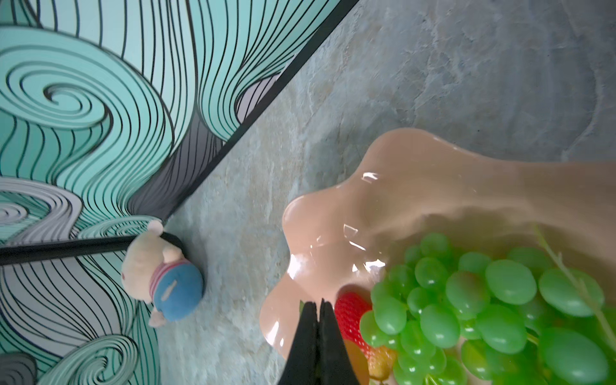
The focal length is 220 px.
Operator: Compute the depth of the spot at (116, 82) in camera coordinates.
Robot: About 0.261 m.
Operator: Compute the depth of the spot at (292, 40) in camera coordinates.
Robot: About 0.285 m.
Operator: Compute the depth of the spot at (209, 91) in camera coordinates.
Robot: About 0.311 m.
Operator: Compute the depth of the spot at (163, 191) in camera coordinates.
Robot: About 0.476 m.
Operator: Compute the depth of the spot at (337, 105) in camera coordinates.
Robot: About 0.234 m.
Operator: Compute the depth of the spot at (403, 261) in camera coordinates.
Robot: About 0.172 m.
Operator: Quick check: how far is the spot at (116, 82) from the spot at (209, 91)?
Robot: About 0.102 m.
